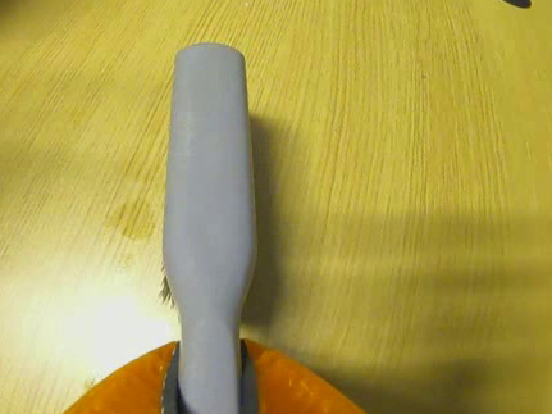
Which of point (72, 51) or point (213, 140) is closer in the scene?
point (213, 140)

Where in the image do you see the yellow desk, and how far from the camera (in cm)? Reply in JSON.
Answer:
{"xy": [413, 214], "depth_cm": 18.6}

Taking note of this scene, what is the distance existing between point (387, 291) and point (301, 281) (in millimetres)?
38

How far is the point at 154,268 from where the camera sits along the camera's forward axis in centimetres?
16.5

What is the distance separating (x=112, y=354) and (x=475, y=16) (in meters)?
0.341

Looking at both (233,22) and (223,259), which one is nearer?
(223,259)

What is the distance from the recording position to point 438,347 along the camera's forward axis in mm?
160

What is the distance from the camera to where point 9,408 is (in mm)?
130

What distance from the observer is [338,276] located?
0.171m

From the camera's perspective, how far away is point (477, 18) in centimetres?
25.9

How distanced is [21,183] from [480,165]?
238 mm

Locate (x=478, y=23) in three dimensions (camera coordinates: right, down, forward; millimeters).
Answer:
(160, -150, 256)

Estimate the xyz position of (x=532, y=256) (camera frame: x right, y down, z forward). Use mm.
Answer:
(133, 32, 181)

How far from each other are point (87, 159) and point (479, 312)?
204mm

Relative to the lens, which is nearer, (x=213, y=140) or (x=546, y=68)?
(x=213, y=140)

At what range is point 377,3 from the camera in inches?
9.95

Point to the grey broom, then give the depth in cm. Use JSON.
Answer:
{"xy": [208, 177], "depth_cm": 12.8}

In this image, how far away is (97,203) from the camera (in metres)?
0.175

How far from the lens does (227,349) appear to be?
11.1 centimetres
